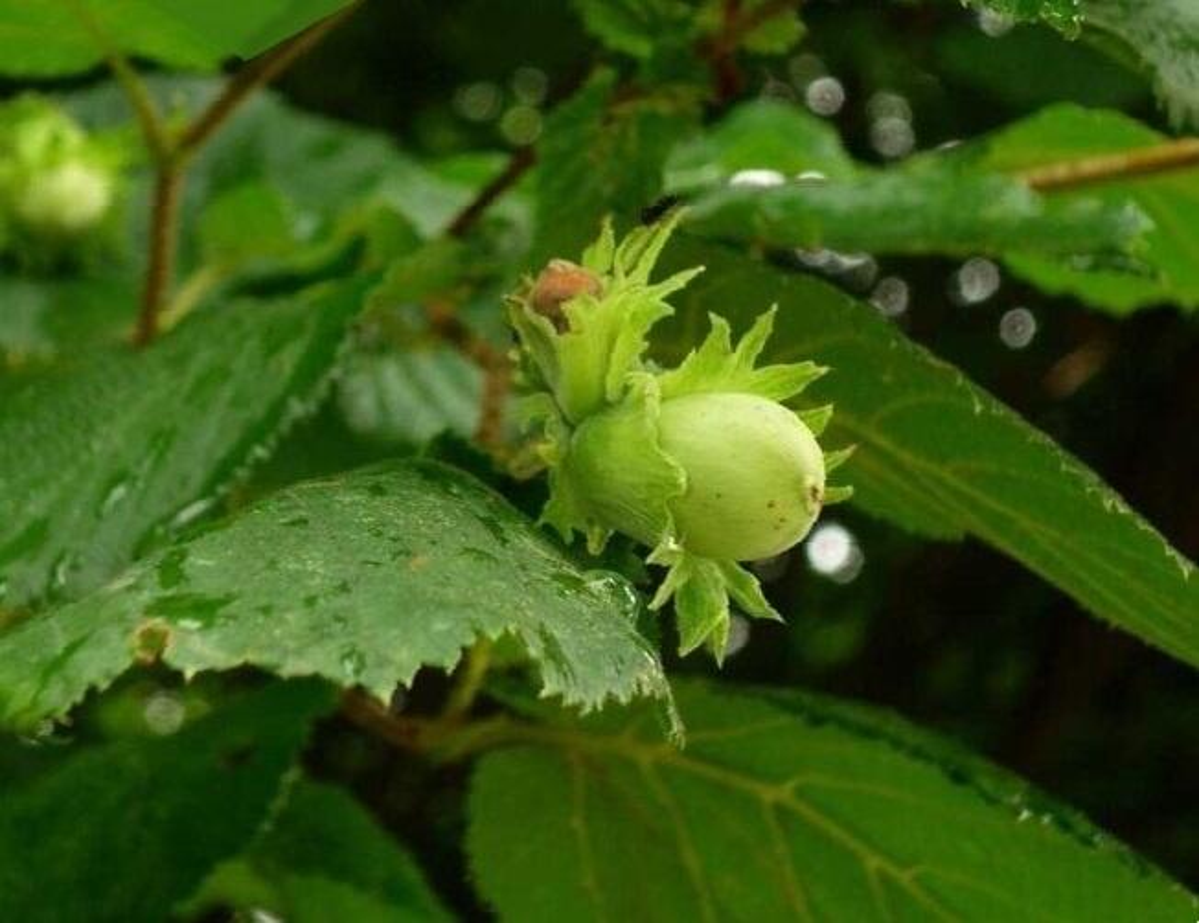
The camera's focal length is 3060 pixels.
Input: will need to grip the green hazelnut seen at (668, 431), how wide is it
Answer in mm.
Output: 28 millimeters
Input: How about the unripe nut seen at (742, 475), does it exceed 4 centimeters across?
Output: nope
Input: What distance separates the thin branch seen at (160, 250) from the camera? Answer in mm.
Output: 409 millimeters
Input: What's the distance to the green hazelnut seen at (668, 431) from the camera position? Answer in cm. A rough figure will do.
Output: 27 centimeters
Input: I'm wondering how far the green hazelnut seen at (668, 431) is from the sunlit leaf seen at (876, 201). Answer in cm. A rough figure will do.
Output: 9 centimeters
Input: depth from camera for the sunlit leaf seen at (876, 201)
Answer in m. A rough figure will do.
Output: 0.36 meters
